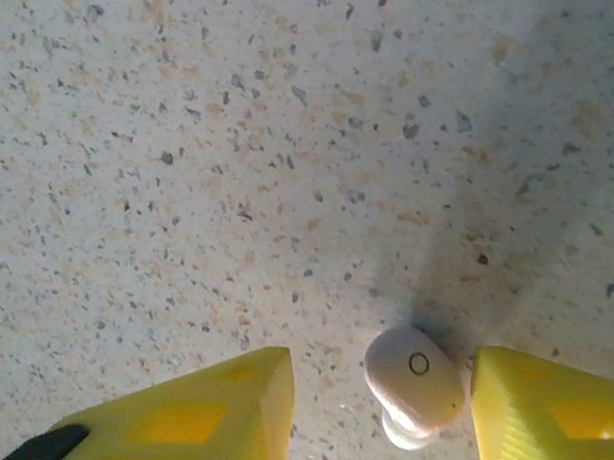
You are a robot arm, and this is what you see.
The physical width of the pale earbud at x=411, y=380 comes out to 1.6 centimeters.
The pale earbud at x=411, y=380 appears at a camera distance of 9.5 centimeters.
